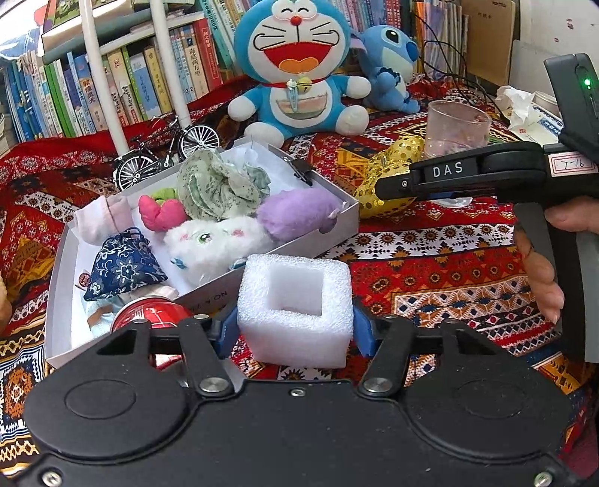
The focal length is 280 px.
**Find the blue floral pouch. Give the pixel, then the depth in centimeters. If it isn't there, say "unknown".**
(124, 270), 20.0 centimetres

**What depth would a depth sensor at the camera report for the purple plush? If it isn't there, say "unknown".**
21.7 centimetres

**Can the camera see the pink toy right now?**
yes

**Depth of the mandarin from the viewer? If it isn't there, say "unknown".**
unknown

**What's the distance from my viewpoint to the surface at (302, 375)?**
16.2 centimetres

